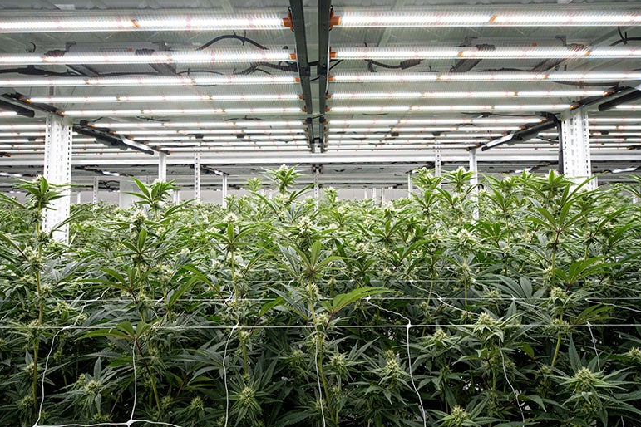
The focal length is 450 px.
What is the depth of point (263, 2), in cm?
128.0
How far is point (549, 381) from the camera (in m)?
0.52
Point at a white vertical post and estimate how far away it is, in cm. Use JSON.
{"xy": [58, 173], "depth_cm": 179.6}
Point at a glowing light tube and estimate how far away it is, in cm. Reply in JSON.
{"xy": [111, 59], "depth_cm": 126.3}
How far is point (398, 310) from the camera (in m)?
0.59
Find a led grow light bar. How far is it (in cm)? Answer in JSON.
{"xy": [520, 53], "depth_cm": 126.7}
